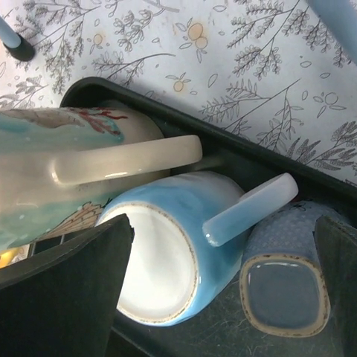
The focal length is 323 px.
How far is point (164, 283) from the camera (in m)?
0.17
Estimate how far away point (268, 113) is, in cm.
23.1
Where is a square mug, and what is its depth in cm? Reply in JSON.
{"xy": [285, 291], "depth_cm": 14.9}
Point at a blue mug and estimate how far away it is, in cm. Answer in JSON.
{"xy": [166, 253], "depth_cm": 17.0}
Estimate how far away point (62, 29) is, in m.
0.29
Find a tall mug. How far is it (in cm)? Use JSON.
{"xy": [2, 179], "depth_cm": 14.5}
